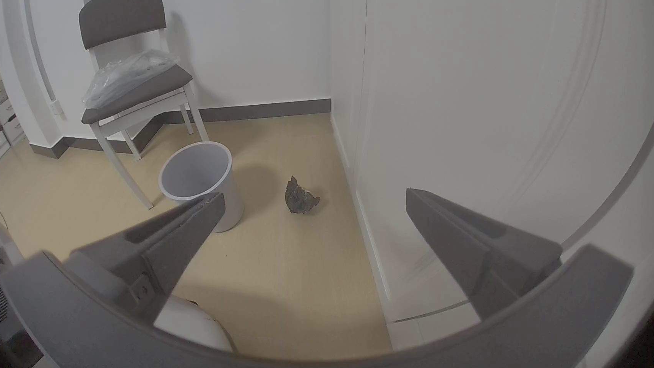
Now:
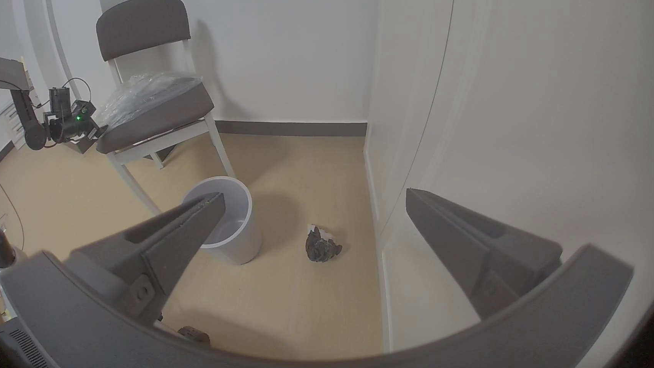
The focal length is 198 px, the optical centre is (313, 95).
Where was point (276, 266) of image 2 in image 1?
[260, 227]
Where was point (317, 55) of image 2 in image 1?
[281, 37]
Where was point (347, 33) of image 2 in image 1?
[307, 16]
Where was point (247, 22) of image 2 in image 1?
[218, 11]
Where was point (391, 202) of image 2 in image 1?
[355, 138]
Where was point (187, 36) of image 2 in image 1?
[163, 25]
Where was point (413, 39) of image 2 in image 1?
out of view
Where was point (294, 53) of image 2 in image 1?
[261, 36]
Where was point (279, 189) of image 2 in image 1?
[256, 161]
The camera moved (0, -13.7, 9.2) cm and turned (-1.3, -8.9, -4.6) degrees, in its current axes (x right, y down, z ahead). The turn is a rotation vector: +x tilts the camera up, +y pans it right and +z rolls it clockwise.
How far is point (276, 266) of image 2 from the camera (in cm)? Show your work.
Same point in image 1: (260, 227)
Lens distortion: too large to triangulate
Depth by eye ≈ 51.1 cm
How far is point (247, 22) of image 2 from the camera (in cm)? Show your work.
Same point in image 1: (218, 11)
Lens distortion: too large to triangulate
Depth by eye ≈ 80.7 cm
